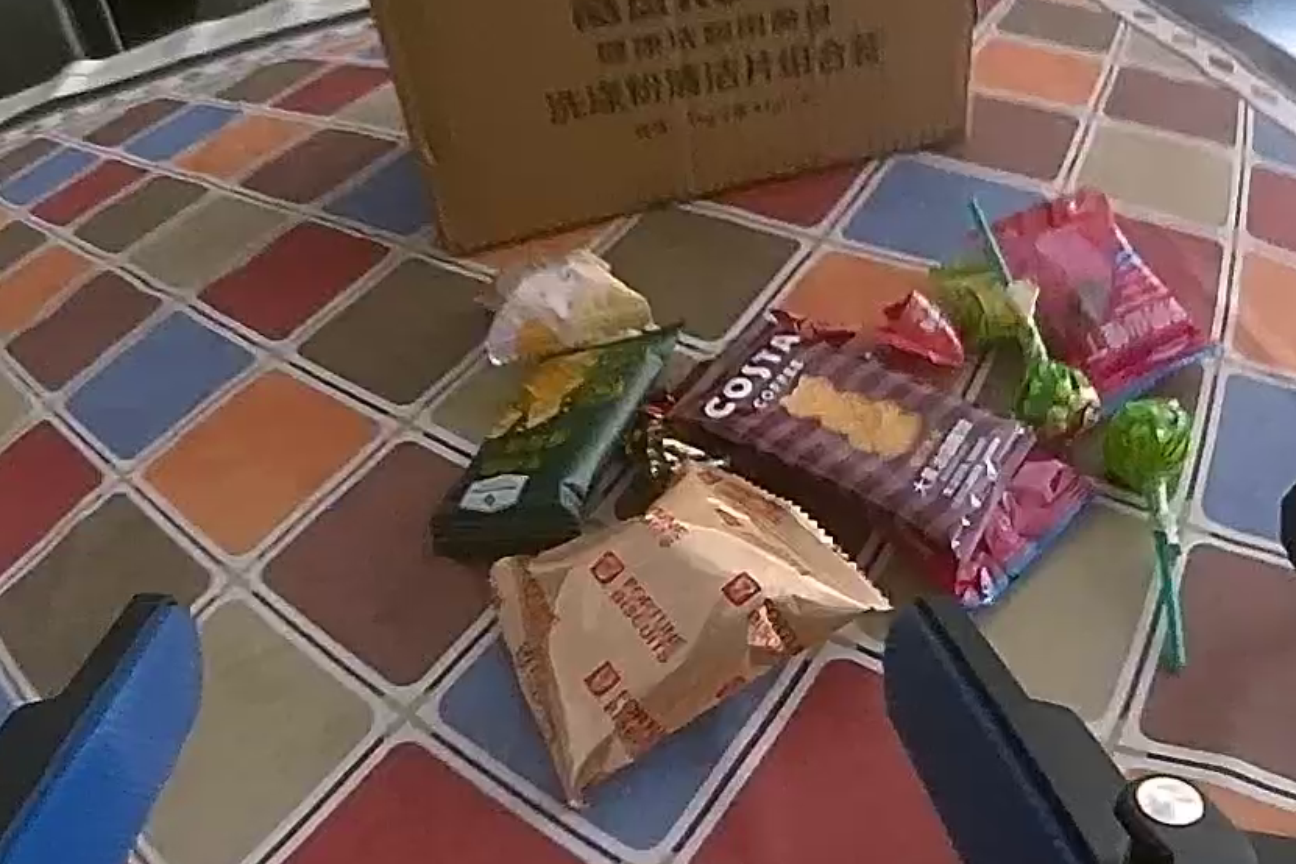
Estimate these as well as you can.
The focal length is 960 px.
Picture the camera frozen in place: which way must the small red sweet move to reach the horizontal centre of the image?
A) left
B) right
A) left
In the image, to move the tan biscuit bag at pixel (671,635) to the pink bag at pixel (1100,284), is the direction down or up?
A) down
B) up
B) up
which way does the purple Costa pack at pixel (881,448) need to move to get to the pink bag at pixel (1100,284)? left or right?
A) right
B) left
A) right
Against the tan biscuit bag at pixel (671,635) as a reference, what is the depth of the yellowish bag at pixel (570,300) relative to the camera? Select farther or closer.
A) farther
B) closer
A) farther
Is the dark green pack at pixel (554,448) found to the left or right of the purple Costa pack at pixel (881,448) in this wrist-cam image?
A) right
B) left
B) left
